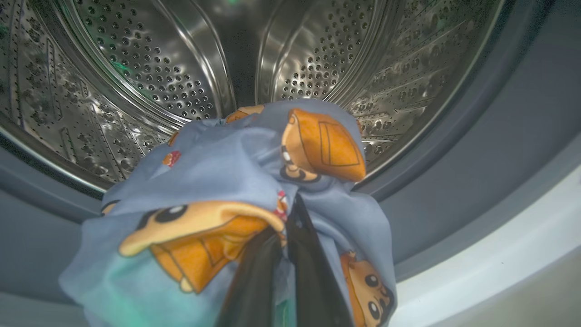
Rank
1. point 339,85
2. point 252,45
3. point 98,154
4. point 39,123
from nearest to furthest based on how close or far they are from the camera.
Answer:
point 39,123
point 98,154
point 252,45
point 339,85

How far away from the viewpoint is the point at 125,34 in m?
0.335

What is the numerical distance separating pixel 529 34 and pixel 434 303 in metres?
0.194

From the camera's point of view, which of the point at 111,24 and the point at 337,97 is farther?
the point at 337,97

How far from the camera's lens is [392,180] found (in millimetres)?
184

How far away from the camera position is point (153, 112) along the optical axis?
1.322 feet

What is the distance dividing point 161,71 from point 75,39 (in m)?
0.122

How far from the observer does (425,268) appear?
0.443 feet

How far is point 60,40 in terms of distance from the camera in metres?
0.301

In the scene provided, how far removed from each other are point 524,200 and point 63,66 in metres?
0.495

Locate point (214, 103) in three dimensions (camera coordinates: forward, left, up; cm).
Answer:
(41.7, 13.9, 9.9)

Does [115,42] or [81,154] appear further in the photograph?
[115,42]

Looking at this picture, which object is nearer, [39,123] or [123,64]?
[39,123]

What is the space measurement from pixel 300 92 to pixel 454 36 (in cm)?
24.5

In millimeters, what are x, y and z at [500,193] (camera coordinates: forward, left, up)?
(121, -119, -21)

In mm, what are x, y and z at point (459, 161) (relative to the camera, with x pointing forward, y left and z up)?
(148, -115, -3)

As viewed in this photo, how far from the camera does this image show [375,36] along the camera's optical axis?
390mm

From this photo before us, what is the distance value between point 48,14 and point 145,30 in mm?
120

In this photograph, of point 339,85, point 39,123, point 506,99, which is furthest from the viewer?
point 339,85

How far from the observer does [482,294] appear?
164mm

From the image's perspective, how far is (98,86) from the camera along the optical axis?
34.4 cm

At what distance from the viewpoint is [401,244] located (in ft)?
0.489

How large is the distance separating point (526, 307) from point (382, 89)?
0.314 metres
